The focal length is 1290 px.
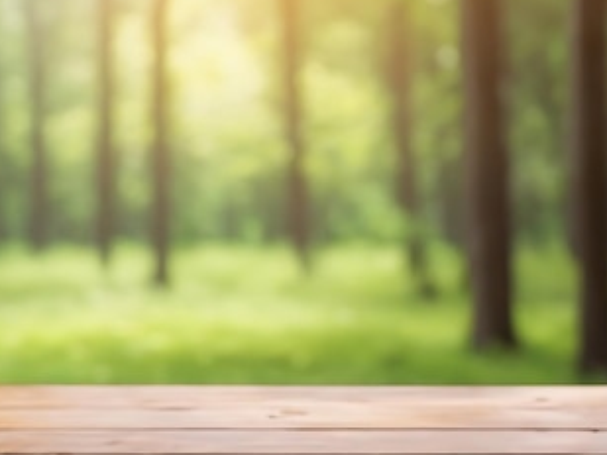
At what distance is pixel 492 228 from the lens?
434 inches

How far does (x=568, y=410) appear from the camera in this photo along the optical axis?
124 inches

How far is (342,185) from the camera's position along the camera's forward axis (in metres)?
32.3

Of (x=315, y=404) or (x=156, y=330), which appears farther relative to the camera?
(x=156, y=330)

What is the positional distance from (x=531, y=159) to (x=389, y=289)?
265 inches

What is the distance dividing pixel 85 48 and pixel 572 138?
2459 centimetres

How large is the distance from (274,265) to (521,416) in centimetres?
2013

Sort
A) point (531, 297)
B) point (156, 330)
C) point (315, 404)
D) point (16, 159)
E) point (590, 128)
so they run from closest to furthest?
point (315, 404), point (590, 128), point (156, 330), point (531, 297), point (16, 159)

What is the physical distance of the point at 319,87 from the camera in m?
25.2

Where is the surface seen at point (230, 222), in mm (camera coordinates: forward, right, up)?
(49059, -2758, 187)

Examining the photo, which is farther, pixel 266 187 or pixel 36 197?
pixel 266 187

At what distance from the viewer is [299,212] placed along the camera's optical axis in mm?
21242

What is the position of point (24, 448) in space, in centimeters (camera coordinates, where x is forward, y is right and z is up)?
(264, -58, -46)

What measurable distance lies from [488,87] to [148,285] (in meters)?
8.51

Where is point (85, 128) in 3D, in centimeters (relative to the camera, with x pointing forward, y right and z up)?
(3319, -562, 257)

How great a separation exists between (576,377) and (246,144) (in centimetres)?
1680

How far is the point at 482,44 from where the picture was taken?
36.1 ft

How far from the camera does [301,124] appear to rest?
20.5 meters

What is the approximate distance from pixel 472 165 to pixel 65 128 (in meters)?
23.8

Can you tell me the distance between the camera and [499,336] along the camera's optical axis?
1100 centimetres

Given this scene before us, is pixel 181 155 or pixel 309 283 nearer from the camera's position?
pixel 309 283

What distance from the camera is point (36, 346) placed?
11573mm

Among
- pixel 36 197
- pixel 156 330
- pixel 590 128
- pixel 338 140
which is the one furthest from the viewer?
pixel 36 197
